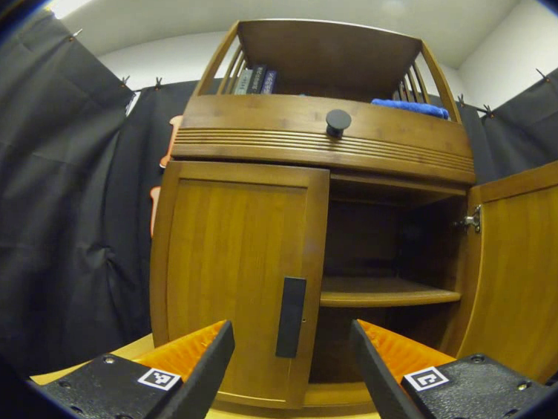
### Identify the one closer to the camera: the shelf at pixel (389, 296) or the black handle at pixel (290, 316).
The black handle is nearer the lens.

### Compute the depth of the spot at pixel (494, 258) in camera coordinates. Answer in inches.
It's 9.7 inches away.

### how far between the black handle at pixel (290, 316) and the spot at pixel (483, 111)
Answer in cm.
My estimate is 144.8 centimeters.

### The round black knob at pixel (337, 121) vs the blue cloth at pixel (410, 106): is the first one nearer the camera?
Yes.

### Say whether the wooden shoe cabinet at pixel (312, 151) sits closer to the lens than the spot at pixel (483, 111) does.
Yes.

